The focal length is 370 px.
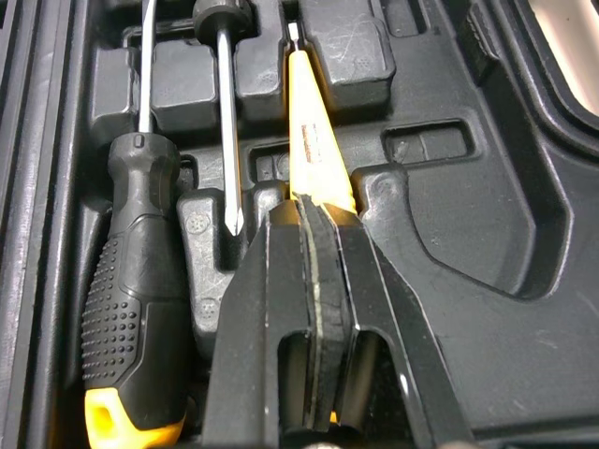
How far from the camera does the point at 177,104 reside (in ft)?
0.366

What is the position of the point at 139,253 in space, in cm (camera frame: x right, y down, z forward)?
(-4.0, 0.8, 9.2)

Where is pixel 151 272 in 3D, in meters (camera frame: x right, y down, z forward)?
(-0.037, 0.012, 0.091)

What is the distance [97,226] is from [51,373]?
40 millimetres

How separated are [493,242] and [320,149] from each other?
5.6cm

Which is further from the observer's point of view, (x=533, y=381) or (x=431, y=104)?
(x=431, y=104)

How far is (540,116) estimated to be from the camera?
0.338 ft

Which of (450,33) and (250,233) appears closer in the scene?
(250,233)

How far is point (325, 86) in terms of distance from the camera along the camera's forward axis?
0.111 metres

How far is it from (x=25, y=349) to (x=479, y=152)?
0.442ft

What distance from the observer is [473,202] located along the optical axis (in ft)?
0.358

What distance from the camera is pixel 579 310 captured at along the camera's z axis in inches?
3.48

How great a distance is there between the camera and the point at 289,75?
0.117 metres

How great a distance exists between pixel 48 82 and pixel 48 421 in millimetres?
103

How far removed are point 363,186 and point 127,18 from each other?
0.118m

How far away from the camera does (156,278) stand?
0.091 meters

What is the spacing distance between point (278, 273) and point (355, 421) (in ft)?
0.098

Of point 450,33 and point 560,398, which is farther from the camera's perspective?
point 450,33

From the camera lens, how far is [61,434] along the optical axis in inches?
3.36

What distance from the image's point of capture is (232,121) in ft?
0.357

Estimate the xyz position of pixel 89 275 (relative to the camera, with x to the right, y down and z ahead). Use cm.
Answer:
(-5.8, 1.4, 10.1)
